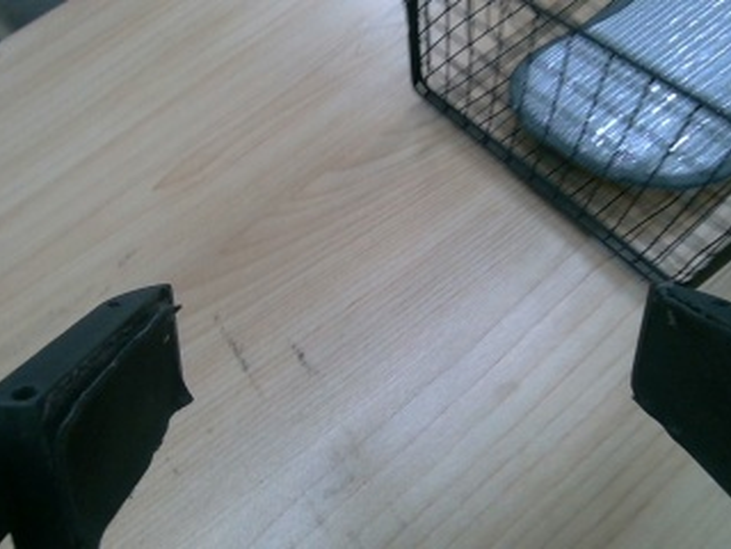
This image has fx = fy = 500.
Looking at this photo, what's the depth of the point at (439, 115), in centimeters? 23.7cm.
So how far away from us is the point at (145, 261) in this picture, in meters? 0.227m.
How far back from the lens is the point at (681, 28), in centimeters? 21.3cm.
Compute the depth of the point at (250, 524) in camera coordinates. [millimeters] 174mm.
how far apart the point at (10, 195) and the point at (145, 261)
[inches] 3.9in.
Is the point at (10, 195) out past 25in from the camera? No.
